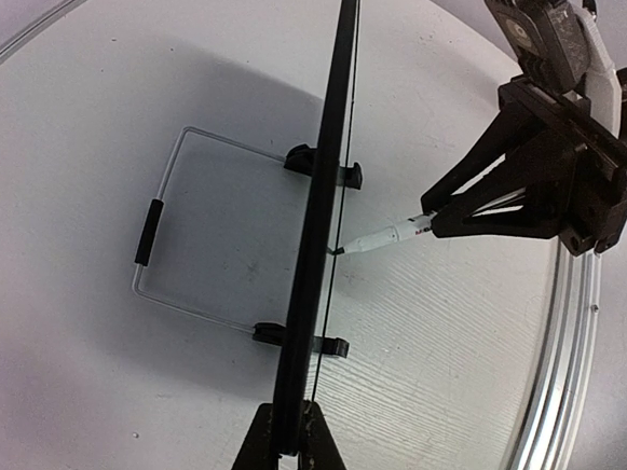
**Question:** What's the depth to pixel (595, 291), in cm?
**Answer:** It's roughly 40.2 centimetres from the lens.

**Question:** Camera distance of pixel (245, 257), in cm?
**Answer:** 29.5 centimetres from the camera.

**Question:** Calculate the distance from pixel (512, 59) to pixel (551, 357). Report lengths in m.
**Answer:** Looks like 0.534 metres.

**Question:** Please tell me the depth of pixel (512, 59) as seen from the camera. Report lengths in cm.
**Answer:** 57.7 centimetres or so.

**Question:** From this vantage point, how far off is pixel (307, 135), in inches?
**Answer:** Close to 14.0 inches.

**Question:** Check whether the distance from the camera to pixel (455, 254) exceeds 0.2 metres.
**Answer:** yes

